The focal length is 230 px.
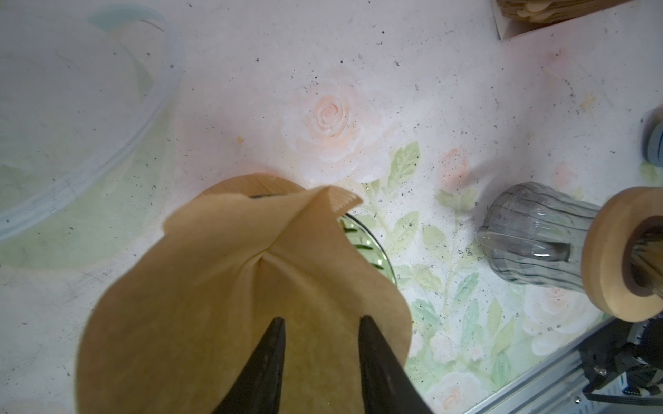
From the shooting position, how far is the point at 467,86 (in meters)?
0.255

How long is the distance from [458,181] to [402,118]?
3.74 inches

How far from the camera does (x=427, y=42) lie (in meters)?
0.242

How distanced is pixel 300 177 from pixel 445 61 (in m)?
0.192

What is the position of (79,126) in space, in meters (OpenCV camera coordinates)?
(-0.202, -0.056, 0.193)

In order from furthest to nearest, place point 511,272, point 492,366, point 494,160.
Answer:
point 492,366 → point 494,160 → point 511,272

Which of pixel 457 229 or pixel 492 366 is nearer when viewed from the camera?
pixel 457 229

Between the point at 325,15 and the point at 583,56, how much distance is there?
0.316m

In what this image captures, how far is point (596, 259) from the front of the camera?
17.3 cm

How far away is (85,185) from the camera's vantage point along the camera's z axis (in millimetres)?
198

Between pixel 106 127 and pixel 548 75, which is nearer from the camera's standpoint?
pixel 106 127

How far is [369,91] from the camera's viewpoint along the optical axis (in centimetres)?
23.5

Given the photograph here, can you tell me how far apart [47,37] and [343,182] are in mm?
267

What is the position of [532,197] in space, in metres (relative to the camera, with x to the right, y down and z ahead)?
(0.215, -0.001, 0.238)

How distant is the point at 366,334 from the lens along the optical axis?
3.26 inches

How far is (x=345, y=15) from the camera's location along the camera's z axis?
8.82 inches

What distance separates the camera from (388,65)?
0.236 metres
